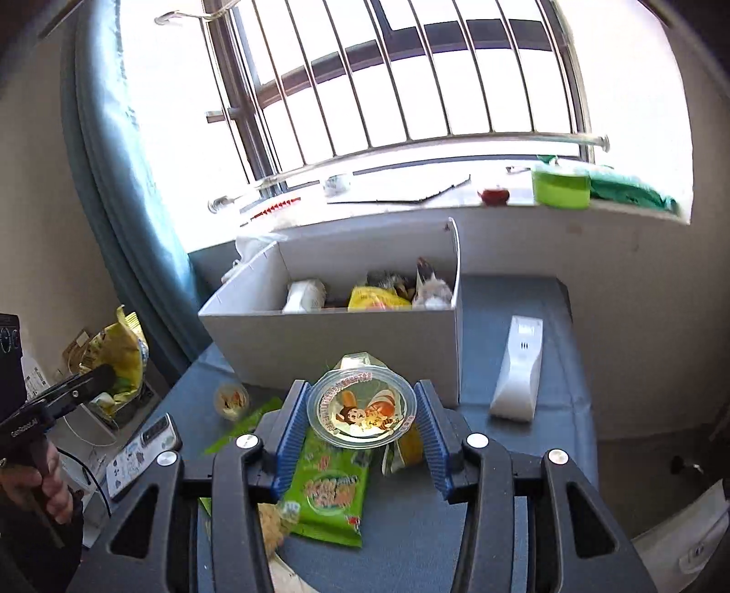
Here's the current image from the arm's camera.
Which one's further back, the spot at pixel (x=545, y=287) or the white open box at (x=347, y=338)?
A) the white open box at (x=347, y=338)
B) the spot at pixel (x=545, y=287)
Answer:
B)
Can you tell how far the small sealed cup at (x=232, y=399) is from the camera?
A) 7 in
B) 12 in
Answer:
B)
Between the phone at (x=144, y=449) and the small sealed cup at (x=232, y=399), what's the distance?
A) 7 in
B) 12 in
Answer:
A)
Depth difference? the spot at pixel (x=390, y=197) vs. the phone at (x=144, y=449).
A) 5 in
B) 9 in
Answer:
B)
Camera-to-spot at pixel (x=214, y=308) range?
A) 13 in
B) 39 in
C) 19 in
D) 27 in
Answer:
A)
